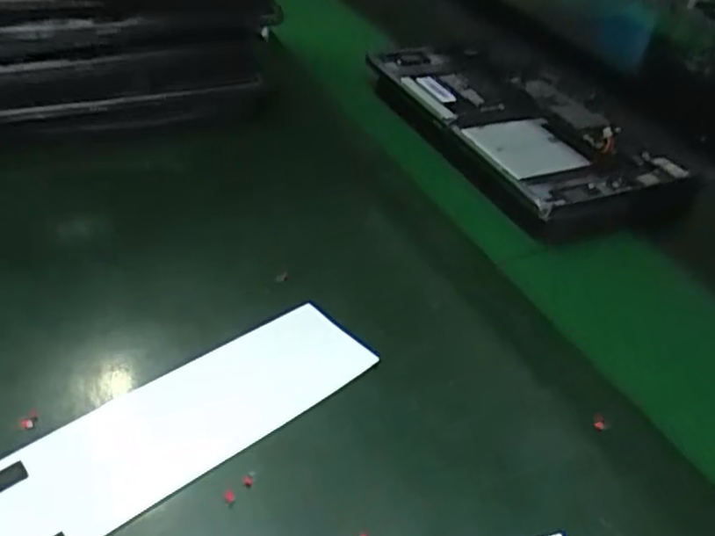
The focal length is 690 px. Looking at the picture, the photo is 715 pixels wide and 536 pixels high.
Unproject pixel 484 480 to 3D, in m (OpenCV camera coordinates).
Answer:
(0.056, 0.094, 0.306)

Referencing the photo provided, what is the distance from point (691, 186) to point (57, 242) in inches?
19.34

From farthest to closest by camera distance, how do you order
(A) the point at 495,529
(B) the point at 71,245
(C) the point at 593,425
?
(B) the point at 71,245, (C) the point at 593,425, (A) the point at 495,529

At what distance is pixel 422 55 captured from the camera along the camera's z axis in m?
0.66

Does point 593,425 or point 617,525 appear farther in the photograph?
point 593,425

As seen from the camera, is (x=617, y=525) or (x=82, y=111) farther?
(x=82, y=111)

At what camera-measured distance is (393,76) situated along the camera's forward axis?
0.61 metres

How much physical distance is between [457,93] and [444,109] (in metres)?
0.04

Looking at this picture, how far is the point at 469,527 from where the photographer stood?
0.29 m

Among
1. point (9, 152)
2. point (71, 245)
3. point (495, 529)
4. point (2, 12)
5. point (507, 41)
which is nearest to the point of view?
point (495, 529)

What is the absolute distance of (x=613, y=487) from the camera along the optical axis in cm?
31.4

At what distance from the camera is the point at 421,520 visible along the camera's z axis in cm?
29.0

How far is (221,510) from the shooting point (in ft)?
0.94

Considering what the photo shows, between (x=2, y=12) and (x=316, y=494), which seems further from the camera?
(x=2, y=12)

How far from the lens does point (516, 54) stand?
2.163 feet

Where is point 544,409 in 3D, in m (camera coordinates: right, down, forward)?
(0.092, 0.069, 0.338)

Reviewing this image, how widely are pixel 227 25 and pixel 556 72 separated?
31.6 centimetres

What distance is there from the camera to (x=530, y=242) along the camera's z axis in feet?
1.53

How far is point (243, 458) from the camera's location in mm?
306

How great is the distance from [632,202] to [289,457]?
309 millimetres

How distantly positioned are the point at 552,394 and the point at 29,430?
0.25 meters

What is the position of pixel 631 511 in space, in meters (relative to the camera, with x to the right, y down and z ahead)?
(0.122, 0.108, 0.306)

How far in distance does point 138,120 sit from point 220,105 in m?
0.06
